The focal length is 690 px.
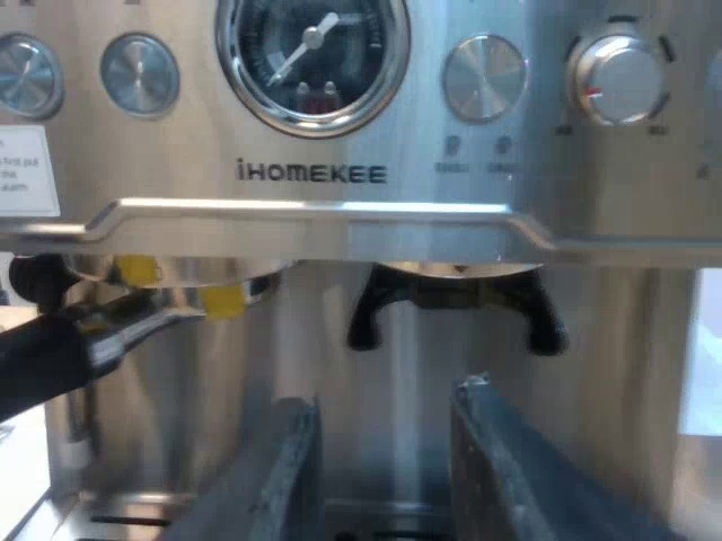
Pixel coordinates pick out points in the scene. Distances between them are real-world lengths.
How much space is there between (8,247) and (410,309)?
166 mm

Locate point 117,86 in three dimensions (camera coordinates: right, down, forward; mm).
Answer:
(-65, -51, 179)

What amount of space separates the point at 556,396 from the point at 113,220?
8.53 inches

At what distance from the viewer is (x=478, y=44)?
17.0 cm

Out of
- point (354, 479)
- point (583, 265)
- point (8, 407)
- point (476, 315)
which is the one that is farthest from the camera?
point (354, 479)

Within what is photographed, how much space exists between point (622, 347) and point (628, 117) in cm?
17.0

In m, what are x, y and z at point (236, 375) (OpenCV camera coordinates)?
(-0.064, 0.044, 0.328)

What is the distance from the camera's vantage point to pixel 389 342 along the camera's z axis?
31.6cm

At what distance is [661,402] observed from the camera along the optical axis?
321mm

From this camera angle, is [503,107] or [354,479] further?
[354,479]

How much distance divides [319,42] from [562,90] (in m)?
0.062

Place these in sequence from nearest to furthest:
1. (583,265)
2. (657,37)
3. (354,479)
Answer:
(657,37), (583,265), (354,479)

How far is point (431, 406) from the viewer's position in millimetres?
328

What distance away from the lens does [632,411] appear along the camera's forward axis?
32.3 centimetres

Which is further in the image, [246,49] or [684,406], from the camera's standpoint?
[684,406]

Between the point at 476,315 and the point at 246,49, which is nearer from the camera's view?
the point at 246,49

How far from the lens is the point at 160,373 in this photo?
1.084 feet

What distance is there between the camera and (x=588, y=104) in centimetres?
17.0

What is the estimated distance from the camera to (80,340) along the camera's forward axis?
24.7 cm

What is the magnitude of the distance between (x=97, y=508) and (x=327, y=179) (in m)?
0.245

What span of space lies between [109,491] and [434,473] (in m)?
0.165

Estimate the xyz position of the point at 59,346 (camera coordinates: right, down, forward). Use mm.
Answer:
(-109, 22, 243)

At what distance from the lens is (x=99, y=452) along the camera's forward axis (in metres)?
0.348
